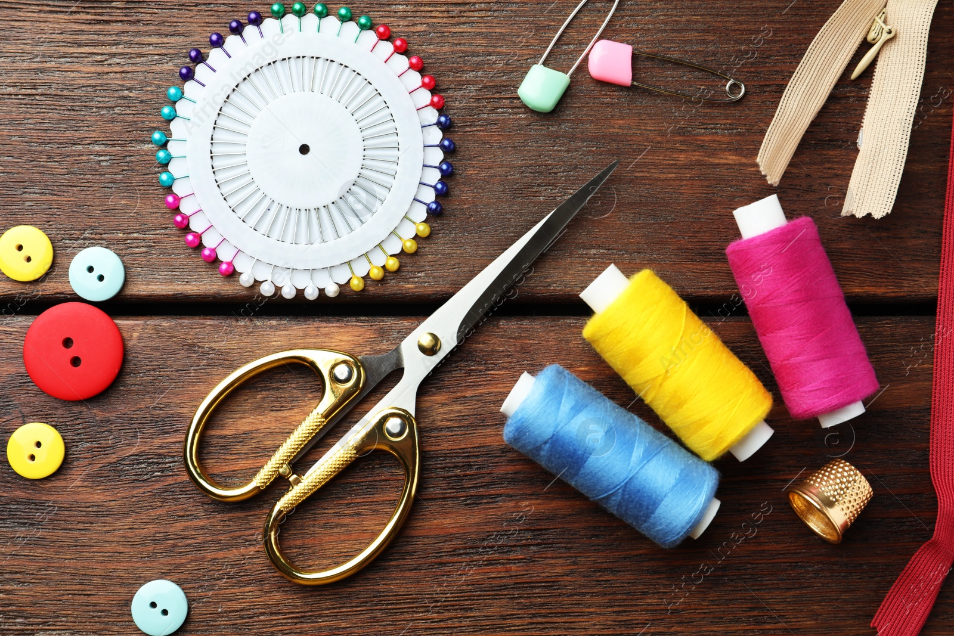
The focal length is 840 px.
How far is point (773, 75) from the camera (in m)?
0.277
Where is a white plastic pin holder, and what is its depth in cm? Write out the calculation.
Position in the image: (304, 152)
Endpoints: (167, 197), (442, 106)
Span in the image = √((442 − 167)² + (197 − 106)²) = 290 px
True span ≈ 9.2 cm
Depth = focal length × true span / span in the image = 840 × 9.2 / 290 = 26.6 cm
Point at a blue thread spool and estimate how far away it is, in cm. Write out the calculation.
Position in the image: (612, 456)
Endpoints: (513, 391), (711, 521)
Span in the image = √((711 − 513)² + (521 − 391)²) = 237 px
True span ≈ 7.0 cm
Depth = focal length × true span / span in the image = 840 × 7.0 / 237 = 24.8 cm
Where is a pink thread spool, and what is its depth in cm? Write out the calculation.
Position in the image: (801, 315)
Endpoints: (755, 202), (844, 419)
Span in the image = √((844 − 755)² + (419 − 202)²) = 235 px
True span ≈ 7.1 cm
Depth = focal length × true span / span in the image = 840 × 7.1 / 235 = 25.4 cm
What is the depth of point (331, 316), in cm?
27.0
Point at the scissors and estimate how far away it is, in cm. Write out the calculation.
Position in the image: (360, 382)
Endpoints: (222, 500), (615, 165)
Span in the image = √((615 − 222)² + (500 − 165)²) = 516 px
True span ≈ 15.7 cm
Depth = focal length × true span / span in the image = 840 × 15.7 / 516 = 25.6 cm
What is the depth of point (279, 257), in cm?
26.7
